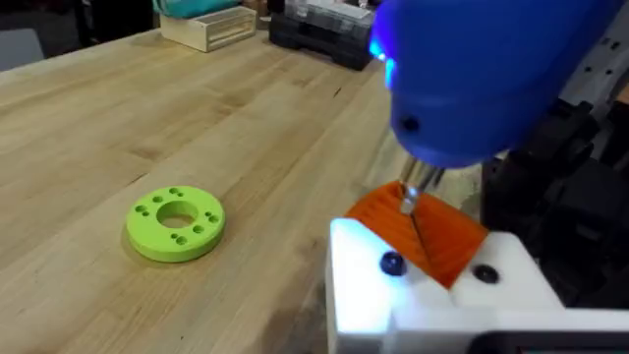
Between point (459, 27) and point (65, 308), the more distant from the lens is point (65, 308).
In camera coordinates, point (403, 245) has a depth of 138 millimetres.
In camera coordinates, point (283, 47) has a depth of 819 millimetres.
As for point (208, 155) and point (420, 231), the farther away is point (208, 155).
The camera is separated from point (238, 58) by 720 millimetres.
